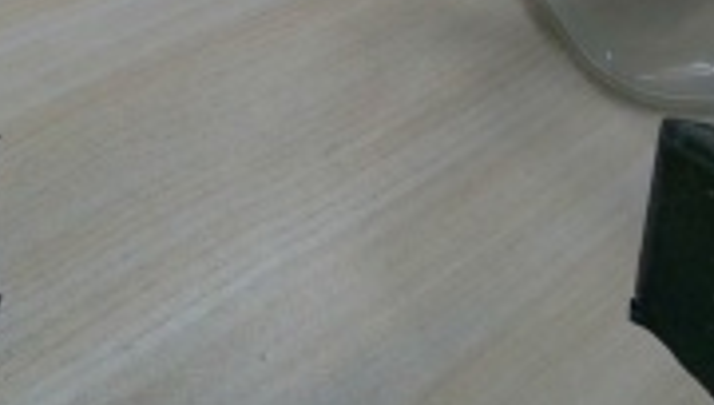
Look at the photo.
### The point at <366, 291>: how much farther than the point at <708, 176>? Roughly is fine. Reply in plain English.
Depth-wise, the point at <366, 291> exceeds the point at <708, 176> by 6 centimeters.

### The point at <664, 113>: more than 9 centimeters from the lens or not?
Yep

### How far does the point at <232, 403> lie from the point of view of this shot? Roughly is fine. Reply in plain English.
Measured from the camera, the point at <232, 403> is 13 centimeters away.

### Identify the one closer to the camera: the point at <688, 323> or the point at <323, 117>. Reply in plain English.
Between the point at <688, 323> and the point at <323, 117>, the one closer to the camera is the point at <688, 323>.

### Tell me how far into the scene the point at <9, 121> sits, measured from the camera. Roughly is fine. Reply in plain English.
Relative to the camera, the point at <9, 121> sits at a depth of 15 centimeters.

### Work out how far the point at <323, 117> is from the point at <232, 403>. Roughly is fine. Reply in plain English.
A straight line from the point at <323, 117> to the point at <232, 403> would be 6 centimeters long.

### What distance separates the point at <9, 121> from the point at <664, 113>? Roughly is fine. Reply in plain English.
Going straight from the point at <9, 121> to the point at <664, 113> covers 13 centimeters.

